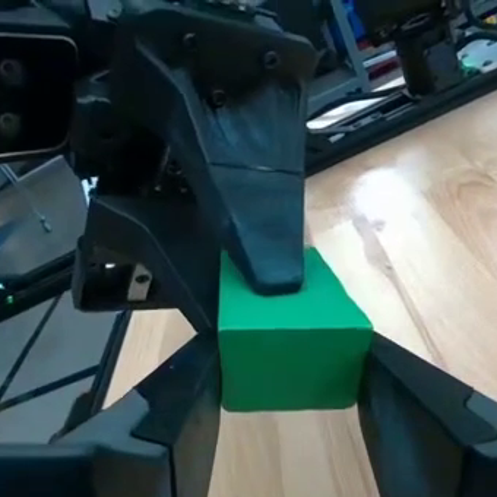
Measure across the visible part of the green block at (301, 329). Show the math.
Physical size: about 2.9 cm
Endpoints: (218, 332), (370, 327)
Apparent size = sqrt((370 - 218)^2 + (332 - 327)^2) = 152 px
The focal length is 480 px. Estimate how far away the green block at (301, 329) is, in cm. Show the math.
Distance = focal length * physical size / apparent size = 480 * 2.9 / 152 = 9.2 cm
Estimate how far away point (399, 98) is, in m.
0.502
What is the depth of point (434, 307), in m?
0.271
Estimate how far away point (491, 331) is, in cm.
23.9
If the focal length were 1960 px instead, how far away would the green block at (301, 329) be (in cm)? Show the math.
Distance = focal length * physical size / apparent size = 1960 * 2.9 / 152 = 37.4 cm
